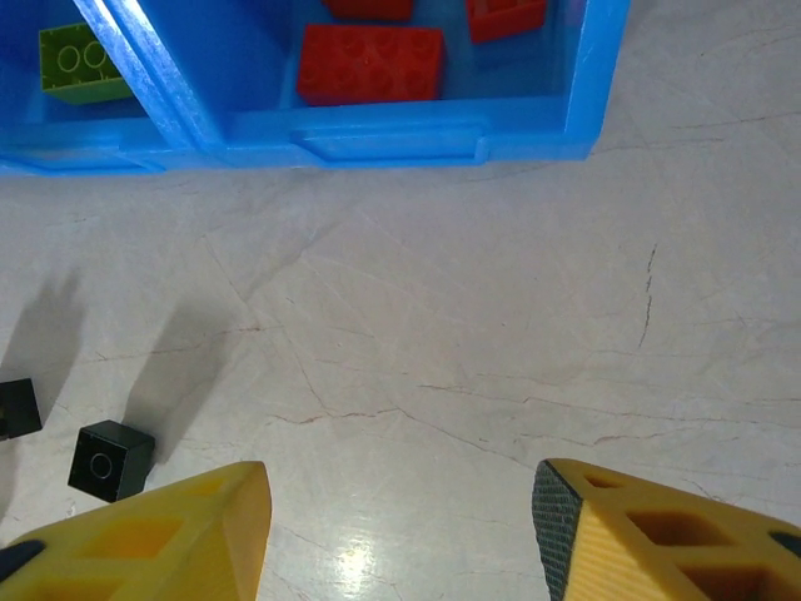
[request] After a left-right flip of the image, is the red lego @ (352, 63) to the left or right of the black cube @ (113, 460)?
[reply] left
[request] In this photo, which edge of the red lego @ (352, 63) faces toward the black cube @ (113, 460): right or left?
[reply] left
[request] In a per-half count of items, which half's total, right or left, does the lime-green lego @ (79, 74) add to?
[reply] left
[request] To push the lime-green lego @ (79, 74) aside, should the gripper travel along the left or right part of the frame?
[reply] left
